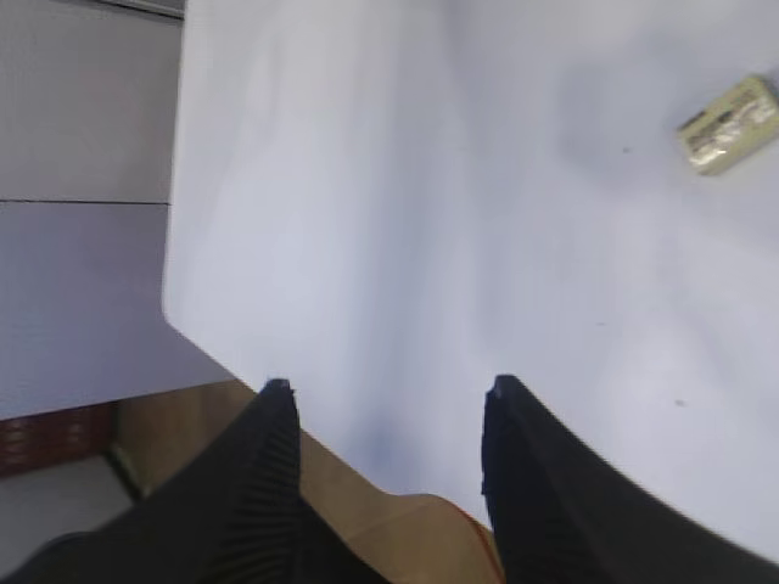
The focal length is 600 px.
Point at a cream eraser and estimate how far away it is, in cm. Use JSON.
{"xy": [729, 125], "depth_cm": 21.6}
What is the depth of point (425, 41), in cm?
35.2
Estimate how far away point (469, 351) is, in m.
0.331
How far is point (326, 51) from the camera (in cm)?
42.9
